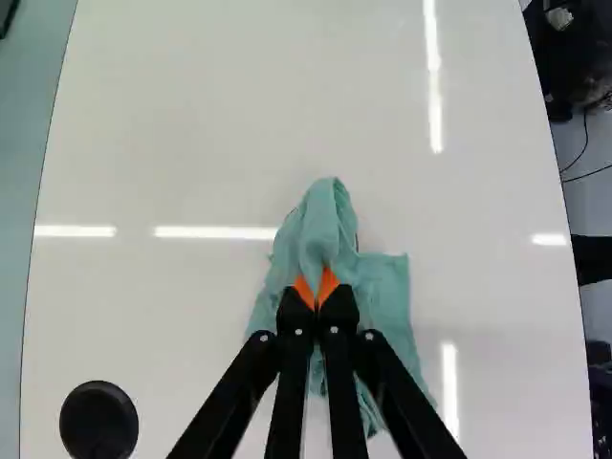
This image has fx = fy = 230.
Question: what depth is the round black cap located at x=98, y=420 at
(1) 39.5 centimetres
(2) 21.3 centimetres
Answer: 2

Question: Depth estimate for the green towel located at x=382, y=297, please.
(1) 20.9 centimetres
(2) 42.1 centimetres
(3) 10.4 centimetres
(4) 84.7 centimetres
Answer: 1

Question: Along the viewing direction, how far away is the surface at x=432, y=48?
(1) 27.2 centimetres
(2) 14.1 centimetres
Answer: 1

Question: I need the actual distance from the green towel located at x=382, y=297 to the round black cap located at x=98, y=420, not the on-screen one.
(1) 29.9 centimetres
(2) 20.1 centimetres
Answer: 1

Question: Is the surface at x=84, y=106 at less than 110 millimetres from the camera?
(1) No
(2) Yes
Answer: 1

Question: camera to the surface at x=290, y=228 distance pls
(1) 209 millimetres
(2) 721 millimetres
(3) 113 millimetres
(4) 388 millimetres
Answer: 1

